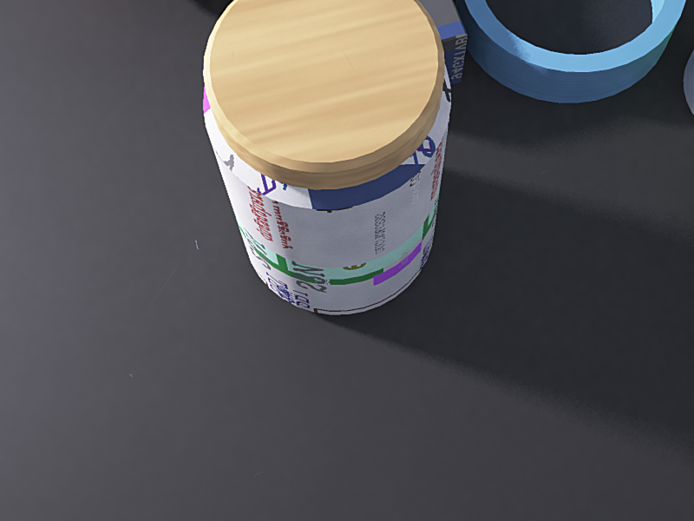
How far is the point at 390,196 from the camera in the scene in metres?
0.29

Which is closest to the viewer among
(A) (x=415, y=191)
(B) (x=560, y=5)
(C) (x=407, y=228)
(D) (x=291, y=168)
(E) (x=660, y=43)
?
(D) (x=291, y=168)

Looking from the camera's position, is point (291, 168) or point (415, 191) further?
point (415, 191)

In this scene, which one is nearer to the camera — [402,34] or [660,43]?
[402,34]

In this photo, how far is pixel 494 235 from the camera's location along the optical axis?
0.40 meters

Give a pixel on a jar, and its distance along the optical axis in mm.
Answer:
(330, 142), 275 mm

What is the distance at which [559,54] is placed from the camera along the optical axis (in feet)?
1.31

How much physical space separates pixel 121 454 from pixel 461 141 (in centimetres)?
18.1

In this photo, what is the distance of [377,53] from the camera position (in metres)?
0.28

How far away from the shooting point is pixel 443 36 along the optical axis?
389 mm

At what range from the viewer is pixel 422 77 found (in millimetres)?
282

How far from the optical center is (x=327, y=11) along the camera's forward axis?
0.953ft

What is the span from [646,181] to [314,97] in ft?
0.59

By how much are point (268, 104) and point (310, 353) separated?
129mm

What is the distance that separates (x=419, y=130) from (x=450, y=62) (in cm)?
13.4

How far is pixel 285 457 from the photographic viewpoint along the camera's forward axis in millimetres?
369

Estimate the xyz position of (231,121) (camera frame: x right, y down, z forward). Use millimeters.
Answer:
(-32, -38, 279)

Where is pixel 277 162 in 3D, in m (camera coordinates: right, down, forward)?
(-0.019, -0.026, 0.275)
